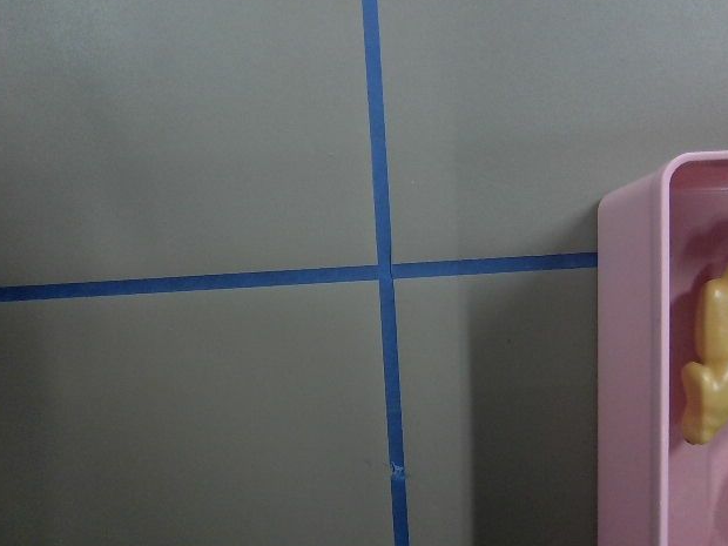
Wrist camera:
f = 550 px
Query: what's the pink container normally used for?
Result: It's normally used for holding or storing small items.
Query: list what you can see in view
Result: pink bin, yellowish-tan lumpy object, blue tape lines, grey surface
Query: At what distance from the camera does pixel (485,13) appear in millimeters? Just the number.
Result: 368
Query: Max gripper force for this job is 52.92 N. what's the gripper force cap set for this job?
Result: 52.92 N
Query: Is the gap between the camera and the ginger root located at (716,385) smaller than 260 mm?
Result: no
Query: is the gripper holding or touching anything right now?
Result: No gripper fingers are visible, and nothing in view looks held or touched.
